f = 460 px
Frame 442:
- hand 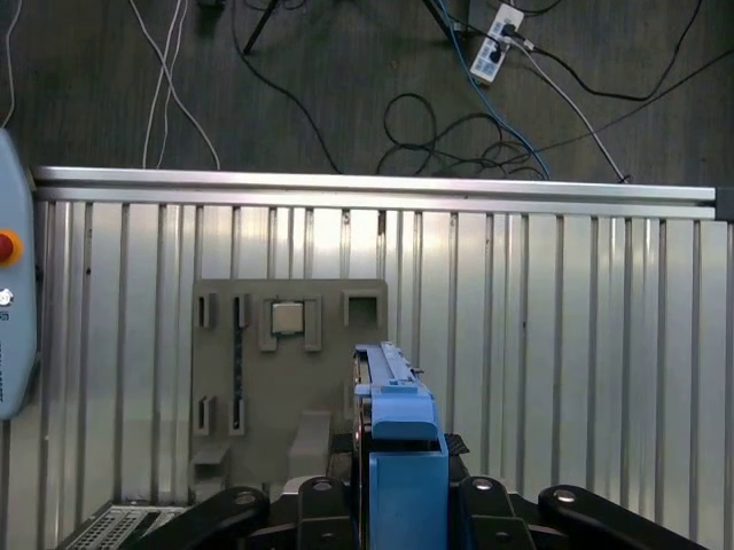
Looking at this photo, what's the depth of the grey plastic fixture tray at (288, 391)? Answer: 48.6 cm
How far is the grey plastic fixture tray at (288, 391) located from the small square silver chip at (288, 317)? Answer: 7.9 cm
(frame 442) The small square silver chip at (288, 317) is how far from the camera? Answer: 47.9 cm
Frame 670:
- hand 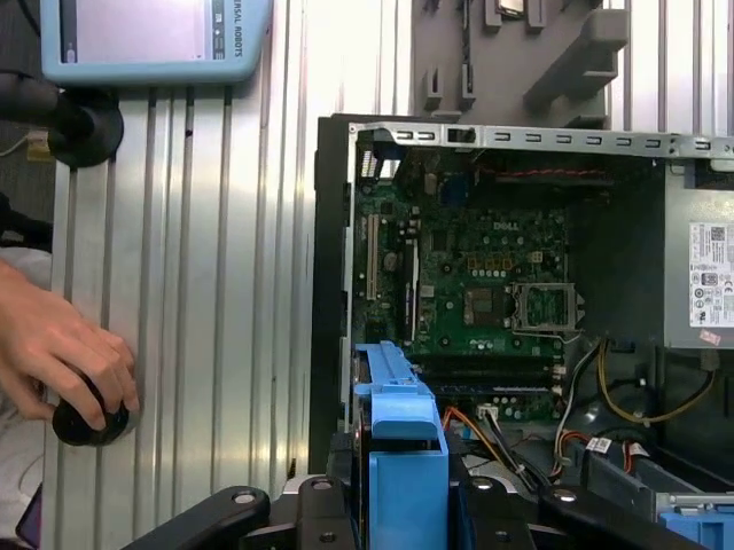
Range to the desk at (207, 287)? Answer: 47.9 cm
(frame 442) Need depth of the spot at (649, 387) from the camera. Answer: 50.9 cm
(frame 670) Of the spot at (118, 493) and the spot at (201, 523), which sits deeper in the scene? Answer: the spot at (118, 493)
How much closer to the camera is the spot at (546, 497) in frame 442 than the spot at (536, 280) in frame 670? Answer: 35.7 cm
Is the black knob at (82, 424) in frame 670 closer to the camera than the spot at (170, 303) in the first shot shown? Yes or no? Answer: yes
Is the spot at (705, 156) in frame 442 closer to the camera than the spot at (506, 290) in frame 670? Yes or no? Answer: no
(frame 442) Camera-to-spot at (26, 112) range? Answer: 131.7 cm
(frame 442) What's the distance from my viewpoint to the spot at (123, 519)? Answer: 44.5 cm
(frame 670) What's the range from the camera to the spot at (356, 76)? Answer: 49.2 cm
